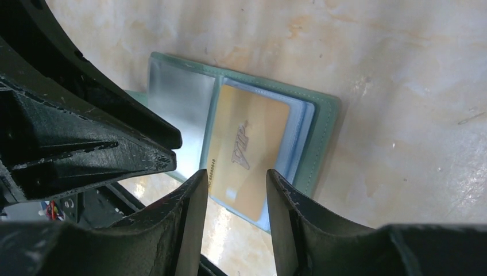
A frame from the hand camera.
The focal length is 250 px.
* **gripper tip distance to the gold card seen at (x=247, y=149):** 1.0 in
